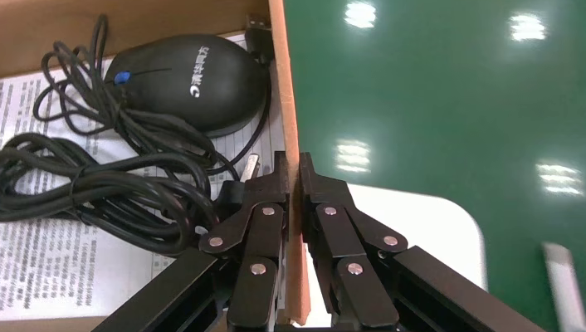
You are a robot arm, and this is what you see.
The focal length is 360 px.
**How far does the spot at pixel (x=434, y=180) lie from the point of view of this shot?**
I'd say 1.054 m.

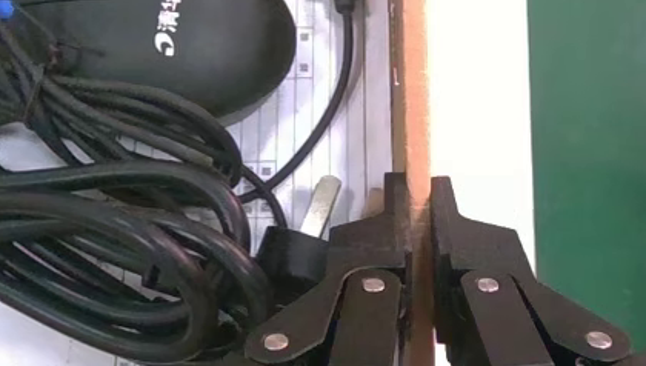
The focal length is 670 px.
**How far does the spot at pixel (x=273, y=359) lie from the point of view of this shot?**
I'd say 0.097 m.

